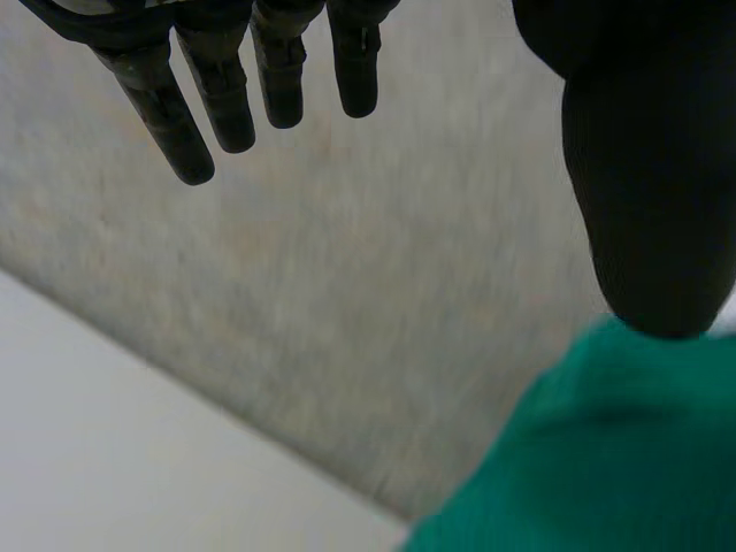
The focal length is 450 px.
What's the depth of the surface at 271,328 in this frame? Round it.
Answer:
51 centimeters
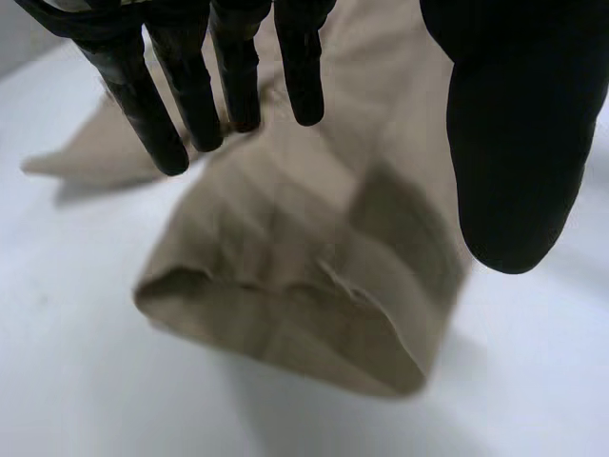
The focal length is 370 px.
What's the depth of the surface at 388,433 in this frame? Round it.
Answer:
16 centimeters
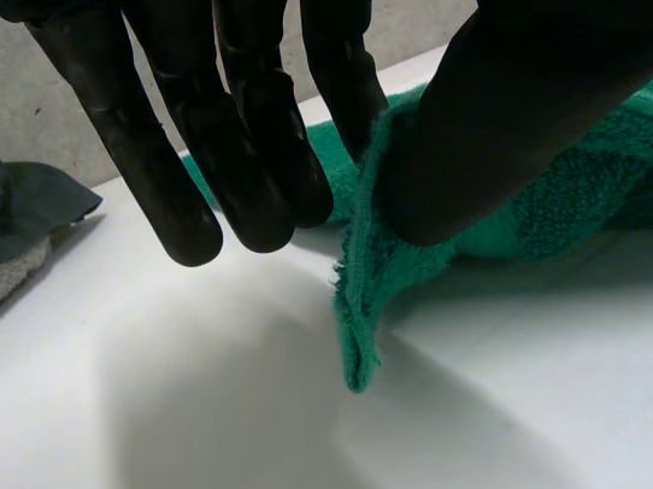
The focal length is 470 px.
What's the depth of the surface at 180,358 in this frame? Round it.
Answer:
19 centimeters
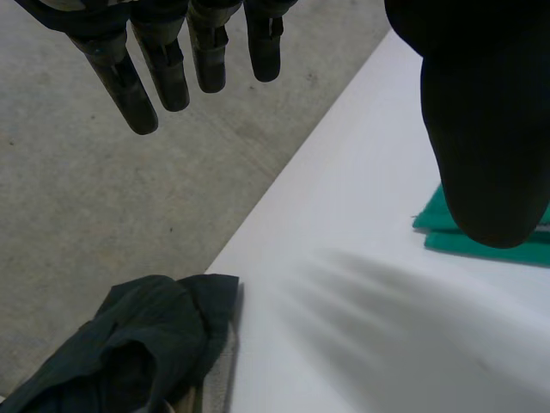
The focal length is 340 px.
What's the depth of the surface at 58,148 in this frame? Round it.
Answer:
54 centimeters
